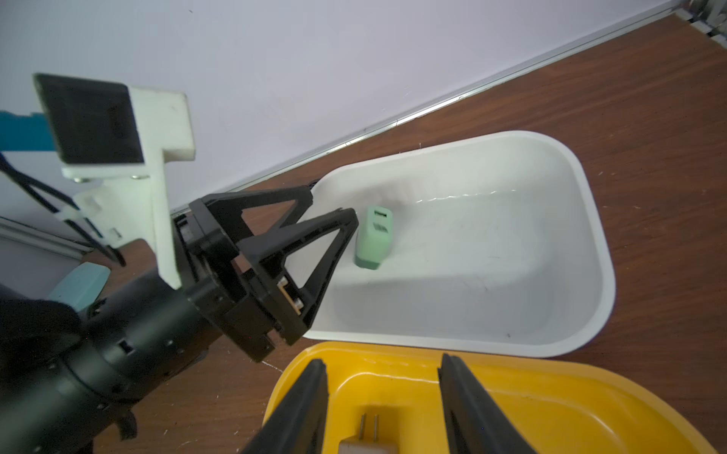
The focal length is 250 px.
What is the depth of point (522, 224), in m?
0.238
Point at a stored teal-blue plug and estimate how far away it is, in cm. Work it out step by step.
Location: (375, 237)
Edges: (368, 268), (380, 207)
Size in the image = √((380 - 368)² + (268 - 207)²) = 62 px
Physical size ≈ 6.0 cm
Depth = focal length × physical size / size in the image = 250 × 6.0 / 62 = 24.2 cm
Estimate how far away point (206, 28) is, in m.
0.289
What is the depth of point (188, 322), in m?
0.146
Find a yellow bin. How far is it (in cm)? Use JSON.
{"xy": [574, 407], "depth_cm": 16.6}
